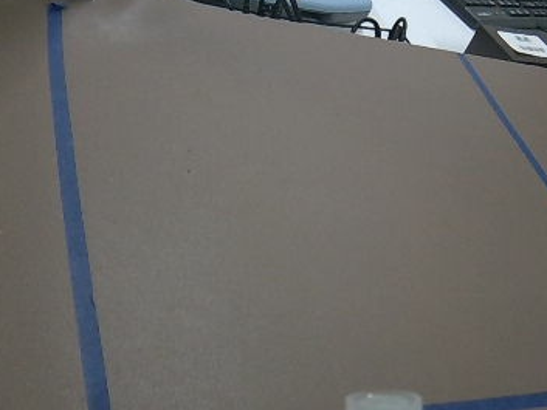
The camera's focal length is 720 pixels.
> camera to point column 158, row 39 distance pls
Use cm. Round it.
Roughly 57 centimeters.
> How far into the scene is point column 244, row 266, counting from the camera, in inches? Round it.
Approximately 17 inches.
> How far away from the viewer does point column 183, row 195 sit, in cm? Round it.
Roughly 45 centimeters from the viewpoint.
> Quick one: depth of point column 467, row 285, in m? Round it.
I'd say 0.48 meters.
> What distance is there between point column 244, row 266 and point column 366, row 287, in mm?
Looks like 79 millimeters.
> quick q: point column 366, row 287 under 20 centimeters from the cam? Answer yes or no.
No
